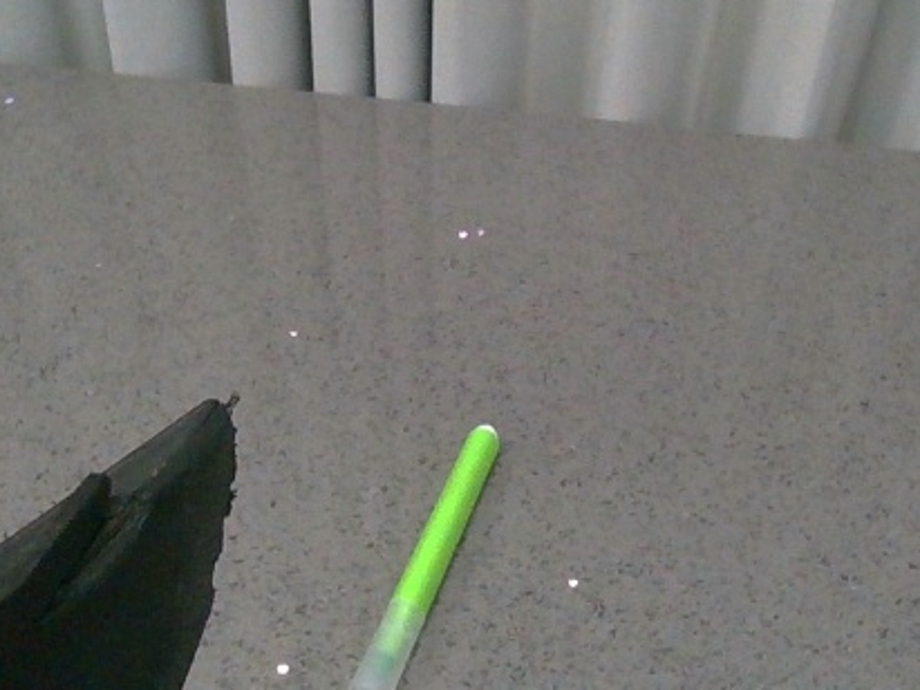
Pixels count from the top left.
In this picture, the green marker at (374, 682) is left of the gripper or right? left
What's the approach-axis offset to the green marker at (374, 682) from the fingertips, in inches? 4.6
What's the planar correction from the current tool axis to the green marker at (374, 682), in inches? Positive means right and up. (-2.3, -8.6)
